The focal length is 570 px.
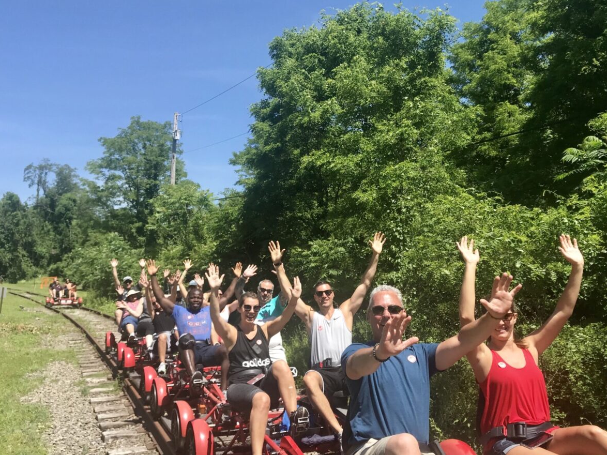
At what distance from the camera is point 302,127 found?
59.5 feet

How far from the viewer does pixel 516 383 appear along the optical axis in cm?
340

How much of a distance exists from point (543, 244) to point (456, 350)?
388 centimetres

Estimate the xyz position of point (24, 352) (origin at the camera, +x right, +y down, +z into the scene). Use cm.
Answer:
(-728, 325, 1509)

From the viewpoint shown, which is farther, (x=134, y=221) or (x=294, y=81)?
(x=134, y=221)

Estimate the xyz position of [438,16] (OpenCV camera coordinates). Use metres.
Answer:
(3.94, -6.14, 16.52)

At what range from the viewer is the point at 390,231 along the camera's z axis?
984 cm

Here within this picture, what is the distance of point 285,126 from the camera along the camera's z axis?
18.4m

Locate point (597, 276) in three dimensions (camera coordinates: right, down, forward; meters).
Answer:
(3.26, 0.55, 6.21)

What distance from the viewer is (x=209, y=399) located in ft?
23.0

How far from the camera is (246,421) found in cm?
563

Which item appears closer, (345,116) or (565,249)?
(565,249)

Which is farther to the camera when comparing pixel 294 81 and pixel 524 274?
pixel 294 81

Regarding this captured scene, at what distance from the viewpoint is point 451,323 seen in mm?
7175

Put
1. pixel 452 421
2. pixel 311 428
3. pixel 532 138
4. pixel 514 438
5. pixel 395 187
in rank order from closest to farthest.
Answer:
pixel 514 438 < pixel 311 428 < pixel 452 421 < pixel 395 187 < pixel 532 138

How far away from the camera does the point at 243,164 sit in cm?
2401

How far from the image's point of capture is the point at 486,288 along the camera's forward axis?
6.68 m

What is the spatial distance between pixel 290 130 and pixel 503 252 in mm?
12514

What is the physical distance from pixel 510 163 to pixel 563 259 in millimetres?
7587

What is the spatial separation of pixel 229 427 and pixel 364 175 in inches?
283

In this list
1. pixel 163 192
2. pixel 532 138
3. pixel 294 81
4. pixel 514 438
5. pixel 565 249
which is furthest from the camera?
pixel 163 192

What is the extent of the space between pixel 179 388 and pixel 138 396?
1.98 m

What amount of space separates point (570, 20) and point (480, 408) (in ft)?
40.1
